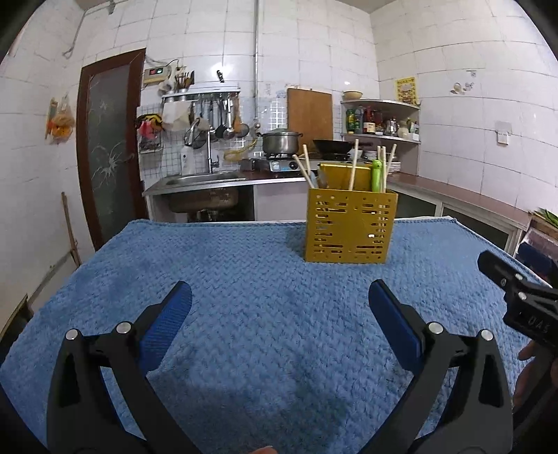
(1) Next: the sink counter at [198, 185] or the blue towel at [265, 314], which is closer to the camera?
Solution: the blue towel
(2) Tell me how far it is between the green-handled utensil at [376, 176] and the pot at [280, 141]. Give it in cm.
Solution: approx. 105.1 cm
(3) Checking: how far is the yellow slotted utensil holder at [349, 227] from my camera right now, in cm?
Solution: approx. 34.6 cm
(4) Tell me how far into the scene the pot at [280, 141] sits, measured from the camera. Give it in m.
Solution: approx. 1.315 m
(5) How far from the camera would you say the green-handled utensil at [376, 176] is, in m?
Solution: approx. 0.374 m
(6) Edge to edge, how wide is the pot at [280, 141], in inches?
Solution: approx. 9.2 in
